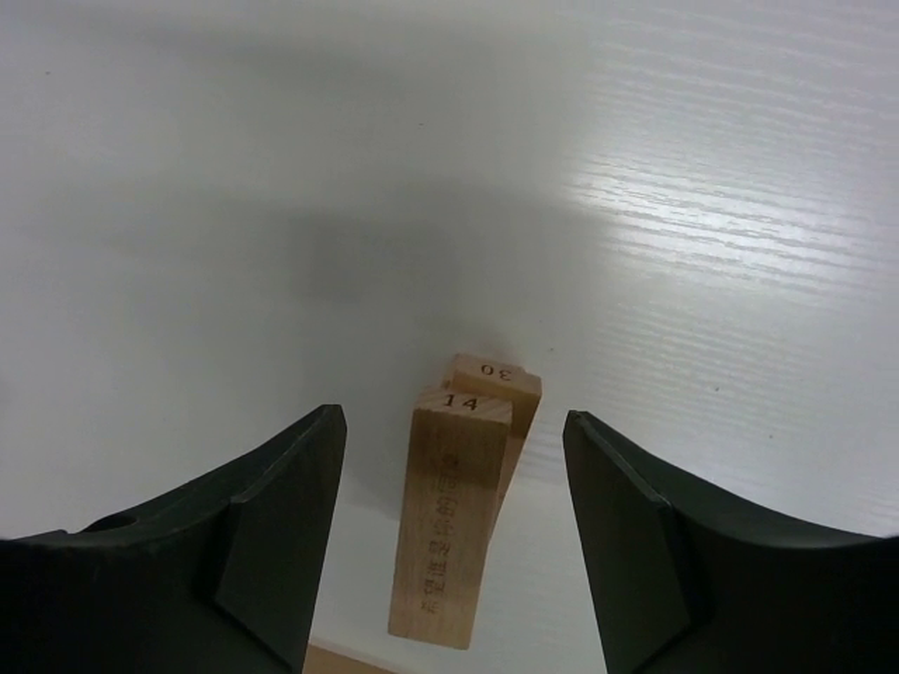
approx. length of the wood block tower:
3.3 in.
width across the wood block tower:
1.0 in.
